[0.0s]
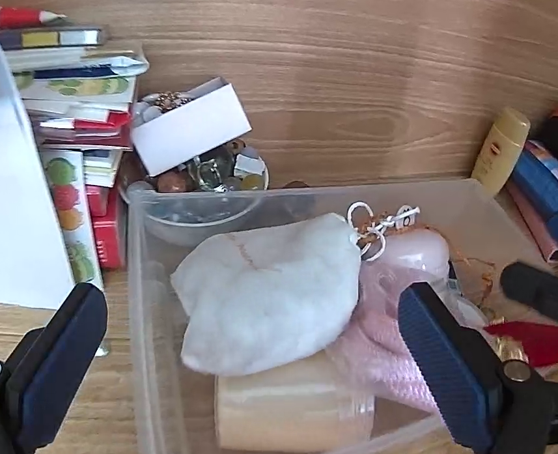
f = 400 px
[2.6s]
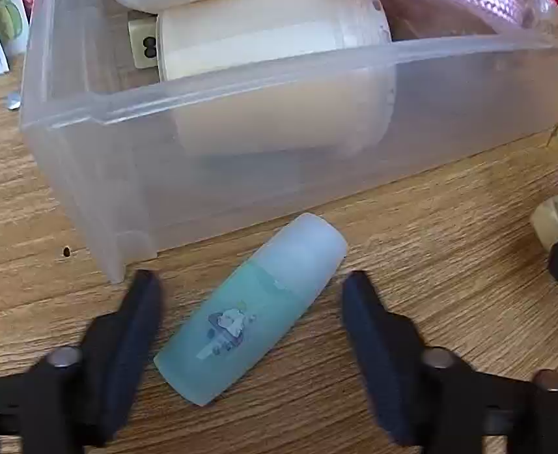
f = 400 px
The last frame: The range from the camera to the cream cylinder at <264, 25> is 10.1 centimeters.
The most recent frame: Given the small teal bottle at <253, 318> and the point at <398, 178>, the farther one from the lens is the point at <398, 178>.
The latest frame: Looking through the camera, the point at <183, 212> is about 11.0 centimeters away.
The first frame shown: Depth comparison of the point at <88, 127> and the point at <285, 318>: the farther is the point at <88, 127>.
